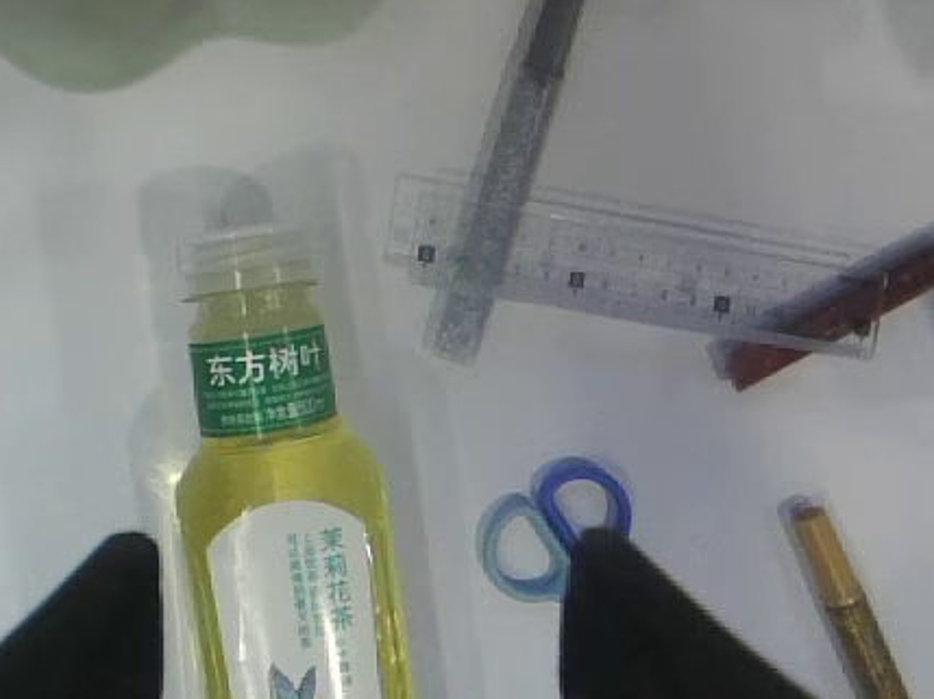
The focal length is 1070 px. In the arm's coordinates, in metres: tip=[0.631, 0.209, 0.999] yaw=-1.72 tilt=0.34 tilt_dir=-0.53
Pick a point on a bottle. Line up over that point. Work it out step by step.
Bottle: pixel (281, 491)
Going straight down, the gripper lands at: (268, 405)
Error right in the picture ≈ 0.003 m
Error up in the picture ≈ -0.022 m
Picture right, in the arm's axes = (cos(yaw), sin(yaw)) = (cos(-1.72), sin(-1.72)) = (-0.149, -0.989)
Picture up, in the arm's axes = (-sin(yaw), cos(yaw)) = (0.989, -0.149)
Move = error right × picture right + error up × picture up = 0.003 × (-0.149, -0.989) + (-0.022) × (0.989, -0.149) = (-0.022, 0.000) m
Goal = tip + move = (0.631, 0.209) + (-0.022, 0.000) = (0.609, 0.209) m
Distance to move = √((-0.022)² + 0.000²) = 0.022 m
Lined up to begin with (within 0.02 m)? 0.022 ≥ 0.02, so no
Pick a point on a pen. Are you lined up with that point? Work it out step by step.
Pen: pixel (871, 665)
Going straight down, the gripper lands at: (268, 405)
Error right in the picture ≈ 0.207 m
Error up in the picture ≈ -0.095 m
Picture right, in the arm's axes = (cos(yaw), sin(yaw)) = (cos(-1.72), sin(-1.72)) = (-0.149, -0.989)
Picture up, in the arm's axes = (-sin(yaw), cos(yaw)) = (0.989, -0.149)
Move = error right × picture right + error up × picture up = 0.207 × (-0.149, -0.989) + (-0.095) × (0.989, -0.149) = (-0.125, -0.191) m
Goal = tip + move = (0.631, 0.209) + (-0.125, -0.191) = (0.506, 0.018) m
Distance to move = √((-0.125)² + (-0.191)²) = 0.228 m
Lined up (within 0.02 m)? 0.228 ≥ 0.02, so no
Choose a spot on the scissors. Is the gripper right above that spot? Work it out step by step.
Scissors: pixel (543, 510)
Going straight down, the gripper lands at: (268, 405)
Error right in the picture ≈ 0.094 m
Error up in the picture ≈ -0.041 m
Picture right, in the arm's axes = (cos(yaw), sin(yaw)) = (cos(-1.72), sin(-1.72)) = (-0.149, -0.989)
Picture up, in the arm's axes = (-sin(yaw), cos(yaw)) = (0.989, -0.149)
Move = error right × picture right + error up × picture up = 0.094 × (-0.149, -0.989) + (-0.041) × (0.989, -0.149) = (-0.055, -0.087) m
Goal = tip + move = (0.631, 0.209) + (-0.055, -0.087) = (0.576, 0.122) m
Distance to move = √((-0.055)² + (-0.087)²) = 0.103 m
Lined up (within 0.02 m)? 0.103 ≥ 0.02, so no
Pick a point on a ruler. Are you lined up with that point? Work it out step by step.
Ruler: pixel (599, 255)
Going straight down, the gripper lands at: (268, 405)
Error right in the picture ≈ 0.112 m
Error up in the picture ≈ 0.043 m
Picture right, in the arm's axes = (cos(yaw), sin(yaw)) = (cos(-1.72), sin(-1.72)) = (-0.149, -0.989)
Picture up, in the arm's axes = (-sin(yaw), cos(yaw)) = (0.989, -0.149)
Move = error right × picture right + error up × picture up = 0.112 × (-0.149, -0.989) + 0.043 × (0.989, -0.149) = (0.026, -0.117) m
Goal = tip + move = (0.631, 0.209) + (0.026, -0.117) = (0.657, 0.092) m
Distance to move = √(0.026² + (-0.117)²) = 0.120 m
Lined up (within 0.02 m)? 0.120 ≥ 0.02, so no
